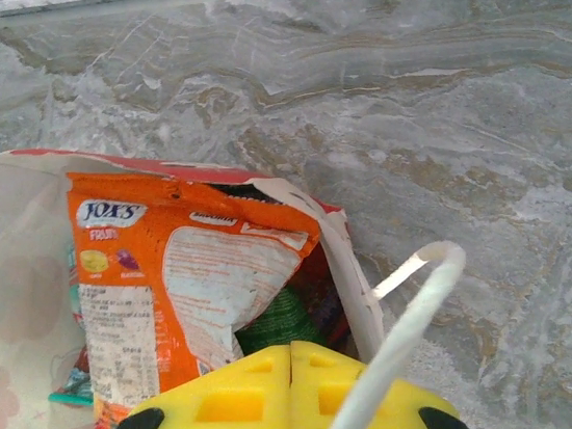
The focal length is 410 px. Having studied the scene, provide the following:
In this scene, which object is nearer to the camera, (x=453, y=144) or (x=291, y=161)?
(x=453, y=144)

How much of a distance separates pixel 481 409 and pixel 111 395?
0.920 ft

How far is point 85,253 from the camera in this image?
0.646ft

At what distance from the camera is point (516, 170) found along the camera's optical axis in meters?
0.345

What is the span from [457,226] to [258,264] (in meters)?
0.245

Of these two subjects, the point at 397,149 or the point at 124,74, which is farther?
the point at 124,74

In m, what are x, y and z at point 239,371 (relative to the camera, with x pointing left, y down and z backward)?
(0.009, 0.030, -0.077)

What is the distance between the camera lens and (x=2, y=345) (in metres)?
0.246

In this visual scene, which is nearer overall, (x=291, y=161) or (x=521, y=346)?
(x=521, y=346)

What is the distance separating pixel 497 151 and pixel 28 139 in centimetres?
56.9

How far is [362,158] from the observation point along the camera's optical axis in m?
0.390

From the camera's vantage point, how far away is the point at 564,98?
1.120 ft

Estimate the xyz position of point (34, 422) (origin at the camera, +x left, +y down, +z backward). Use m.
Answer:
(0.158, 0.131, -0.255)

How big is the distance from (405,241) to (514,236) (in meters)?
0.088

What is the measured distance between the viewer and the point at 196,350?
0.176 m

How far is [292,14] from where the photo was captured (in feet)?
1.453

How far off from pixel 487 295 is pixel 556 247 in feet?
0.219

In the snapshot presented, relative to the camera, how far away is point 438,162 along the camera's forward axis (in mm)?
367

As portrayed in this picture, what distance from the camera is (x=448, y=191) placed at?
360 millimetres

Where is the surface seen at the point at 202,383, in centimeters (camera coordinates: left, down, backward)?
(1.5, 3.0, -7.3)

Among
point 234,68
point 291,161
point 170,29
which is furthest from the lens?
point 170,29

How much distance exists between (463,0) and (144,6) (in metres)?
0.388

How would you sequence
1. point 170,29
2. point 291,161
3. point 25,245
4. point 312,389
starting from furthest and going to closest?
point 170,29 > point 291,161 > point 25,245 > point 312,389
